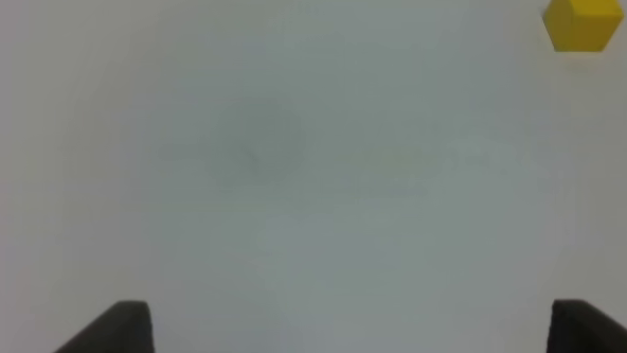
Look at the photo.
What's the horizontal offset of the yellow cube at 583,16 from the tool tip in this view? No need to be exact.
Right 7 in

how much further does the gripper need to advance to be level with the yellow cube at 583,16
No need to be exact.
15 in

